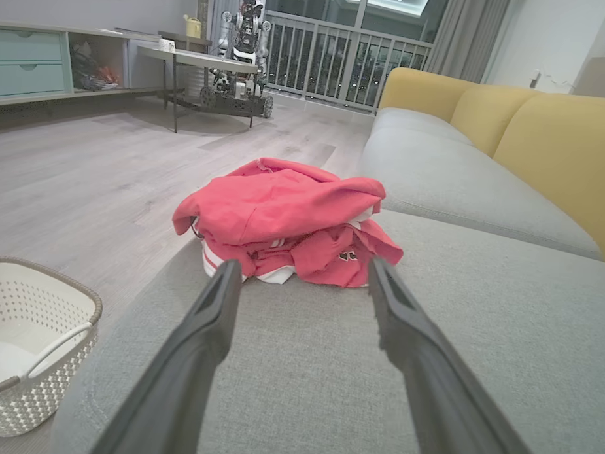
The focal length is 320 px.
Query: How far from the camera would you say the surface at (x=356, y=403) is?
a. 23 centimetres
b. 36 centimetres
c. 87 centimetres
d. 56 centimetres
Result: a
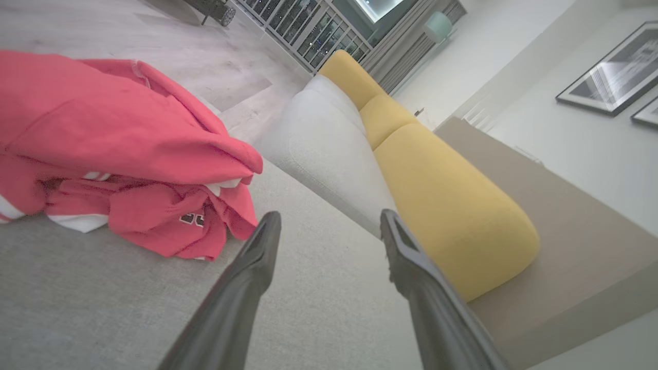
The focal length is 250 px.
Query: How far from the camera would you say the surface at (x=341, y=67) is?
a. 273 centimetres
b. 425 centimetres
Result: a
